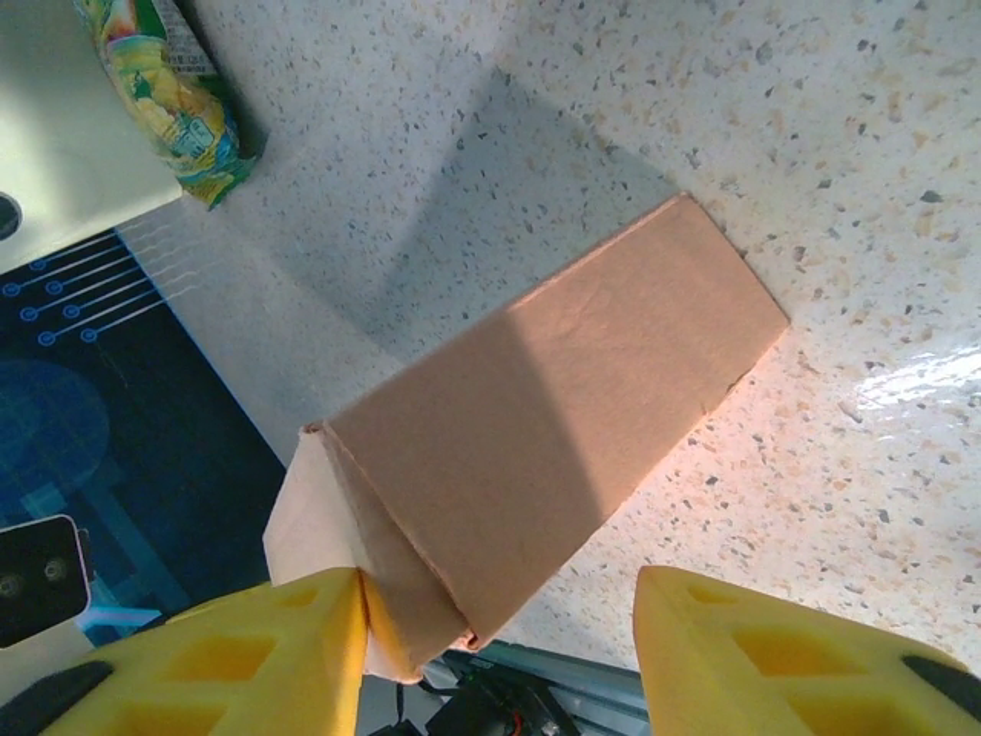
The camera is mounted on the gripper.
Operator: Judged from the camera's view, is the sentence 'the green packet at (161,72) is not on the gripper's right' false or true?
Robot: true
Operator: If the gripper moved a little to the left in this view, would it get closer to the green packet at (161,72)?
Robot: yes
